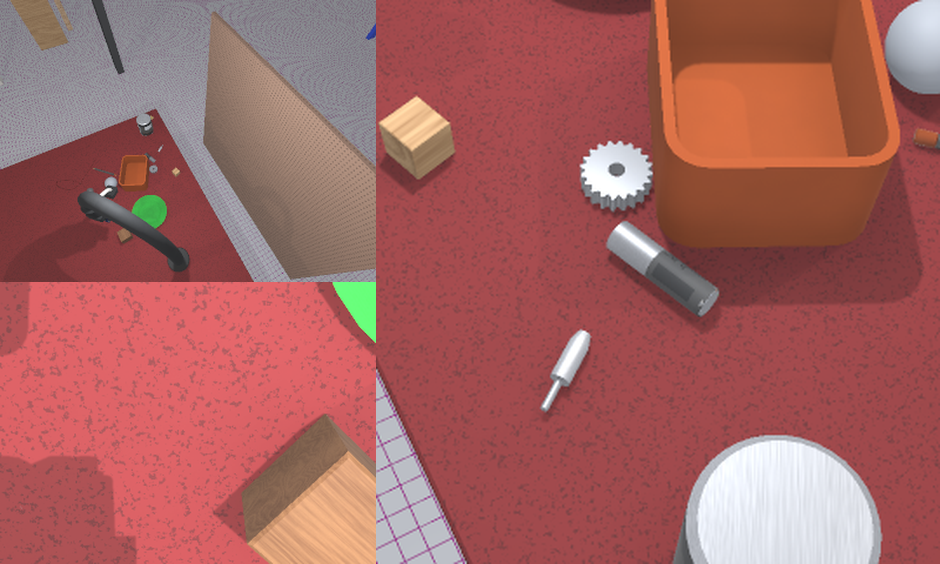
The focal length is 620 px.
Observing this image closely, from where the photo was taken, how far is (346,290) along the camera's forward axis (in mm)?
206

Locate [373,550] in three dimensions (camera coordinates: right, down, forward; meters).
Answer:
(0.062, 0.042, 0.201)

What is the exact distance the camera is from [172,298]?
8.85 inches

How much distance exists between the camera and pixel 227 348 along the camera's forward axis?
0.752 feet

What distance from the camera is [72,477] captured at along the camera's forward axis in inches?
9.70

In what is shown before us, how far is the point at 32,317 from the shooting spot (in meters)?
0.23

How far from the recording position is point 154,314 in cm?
22.7

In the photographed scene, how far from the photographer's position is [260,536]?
0.20m

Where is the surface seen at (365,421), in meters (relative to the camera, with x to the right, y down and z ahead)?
(0.068, 0.000, 0.235)

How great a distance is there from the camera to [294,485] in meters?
0.21

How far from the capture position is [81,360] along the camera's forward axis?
0.23 m
